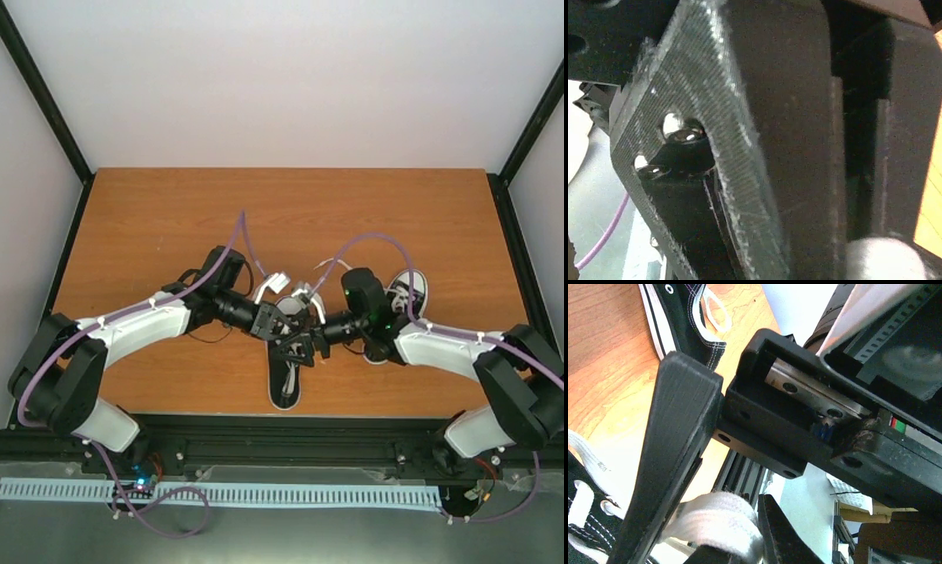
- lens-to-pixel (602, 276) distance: 39.0 cm.
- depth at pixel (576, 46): 6.1 cm.
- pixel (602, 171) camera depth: 56.7 cm.
